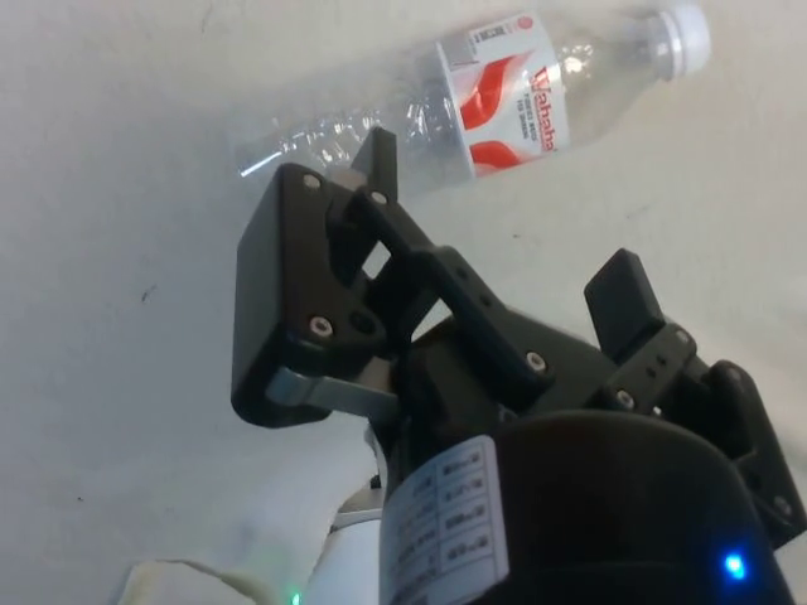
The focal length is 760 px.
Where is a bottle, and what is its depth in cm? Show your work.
Position in the image: (505, 102)
Opposite edges: (244, 176), (708, 29)
Size in the image = √((708 - 244)² + (176 - 29)²) = 487 px
True size ≈ 22.3 cm
Depth = focal length · true size / size in the image = 760 · 22.3 / 487 = 34.8 cm
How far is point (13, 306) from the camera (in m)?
0.465
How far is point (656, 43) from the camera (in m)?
0.353
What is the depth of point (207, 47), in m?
0.376
